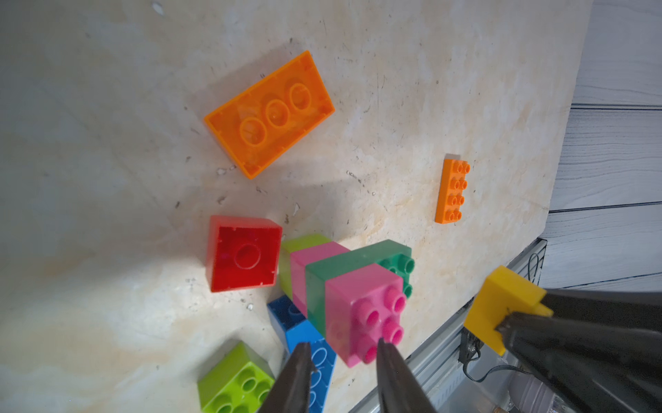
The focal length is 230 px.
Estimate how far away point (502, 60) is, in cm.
26.3
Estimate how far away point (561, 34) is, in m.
0.35
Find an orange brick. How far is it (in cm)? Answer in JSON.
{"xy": [272, 115], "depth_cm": 11.9}
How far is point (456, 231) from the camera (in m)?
0.29
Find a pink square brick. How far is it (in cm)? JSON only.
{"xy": [366, 300], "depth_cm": 9.1}
